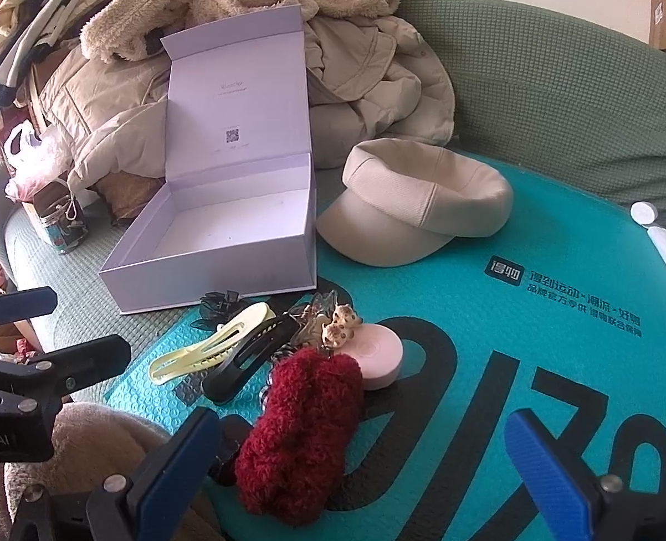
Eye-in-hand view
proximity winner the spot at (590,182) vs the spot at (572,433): the spot at (572,433)
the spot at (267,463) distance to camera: 14.4 cm
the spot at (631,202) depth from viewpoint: 46.3 cm
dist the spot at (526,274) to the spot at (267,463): 30.2 cm
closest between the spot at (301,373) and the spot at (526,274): the spot at (301,373)
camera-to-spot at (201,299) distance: 28.9 cm
